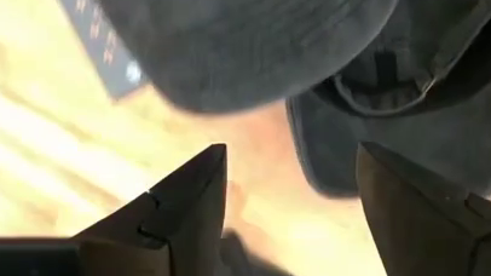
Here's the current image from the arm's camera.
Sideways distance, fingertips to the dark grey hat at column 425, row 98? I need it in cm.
right by 11.4
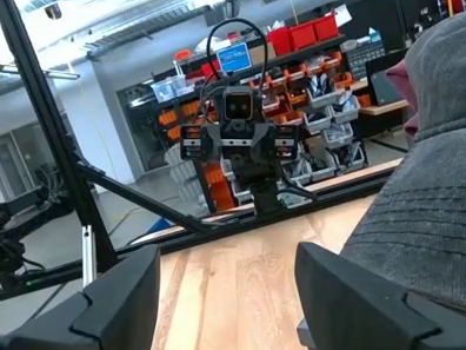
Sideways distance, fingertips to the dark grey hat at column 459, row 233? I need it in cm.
right by 7.4
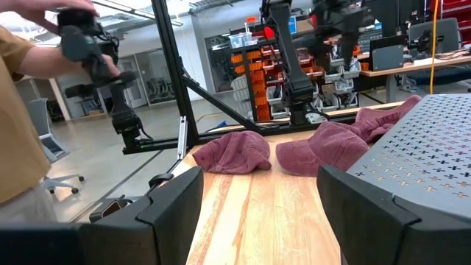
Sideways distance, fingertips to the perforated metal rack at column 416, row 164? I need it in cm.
right by 14.5
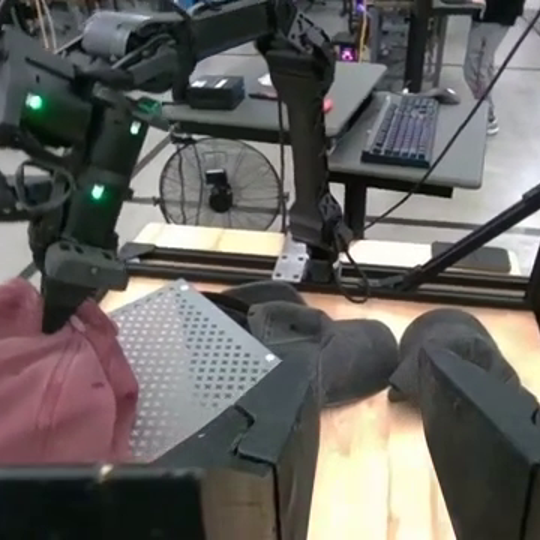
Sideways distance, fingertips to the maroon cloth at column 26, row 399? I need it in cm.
left by 24.4
